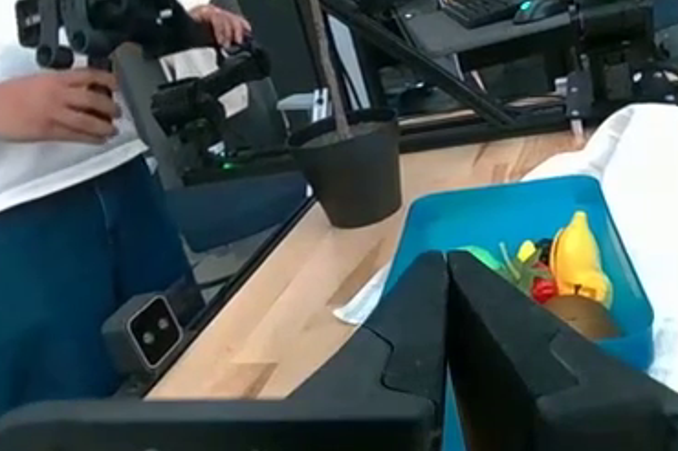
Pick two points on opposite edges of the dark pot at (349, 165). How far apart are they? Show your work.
Physical size ≈ 9.6 cm
Edge pixels: (308, 181), (399, 159)
Size in the image = sqrt((399 - 308)^2 + (181 - 159)^2) = 94 px
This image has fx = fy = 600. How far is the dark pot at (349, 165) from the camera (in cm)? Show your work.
Depth = focal length * physical size / size in the image = 600 * 9.6 / 94 = 61.3 cm
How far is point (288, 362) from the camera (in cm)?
42.9
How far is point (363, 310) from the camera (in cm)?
46.1
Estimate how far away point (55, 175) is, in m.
0.750
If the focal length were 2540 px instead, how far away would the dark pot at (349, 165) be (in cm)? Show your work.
Depth = focal length * physical size / size in the image = 2540 * 9.6 / 94 = 259.4 cm
